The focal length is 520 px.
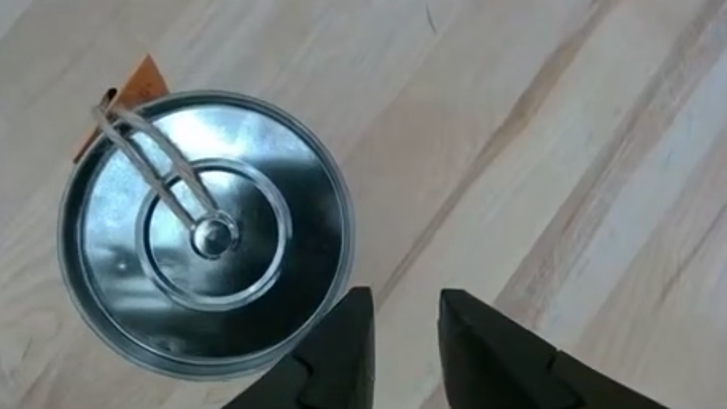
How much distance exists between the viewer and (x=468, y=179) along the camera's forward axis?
240 millimetres

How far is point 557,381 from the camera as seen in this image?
0.07 m

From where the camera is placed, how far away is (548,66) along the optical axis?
249mm

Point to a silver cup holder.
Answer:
(206, 233)

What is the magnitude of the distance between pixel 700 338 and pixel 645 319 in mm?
35

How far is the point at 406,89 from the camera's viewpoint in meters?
0.23

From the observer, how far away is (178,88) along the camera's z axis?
216mm

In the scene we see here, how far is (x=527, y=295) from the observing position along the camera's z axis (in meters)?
0.25

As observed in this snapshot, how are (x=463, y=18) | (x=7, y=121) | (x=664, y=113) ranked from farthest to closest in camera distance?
(x=664, y=113)
(x=463, y=18)
(x=7, y=121)

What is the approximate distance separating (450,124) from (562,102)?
0.06m

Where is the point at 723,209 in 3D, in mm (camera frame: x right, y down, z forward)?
(186, 3, 267)

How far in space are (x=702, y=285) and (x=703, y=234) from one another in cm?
2.6

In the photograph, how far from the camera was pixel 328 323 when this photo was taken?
8.6cm

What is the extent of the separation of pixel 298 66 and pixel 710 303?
239mm

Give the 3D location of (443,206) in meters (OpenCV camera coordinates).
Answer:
(0.036, 0.001, 0.238)

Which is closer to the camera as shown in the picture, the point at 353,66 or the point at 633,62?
the point at 353,66

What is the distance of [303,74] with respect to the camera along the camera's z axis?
0.741ft

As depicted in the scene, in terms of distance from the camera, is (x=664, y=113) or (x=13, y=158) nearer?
(x=13, y=158)
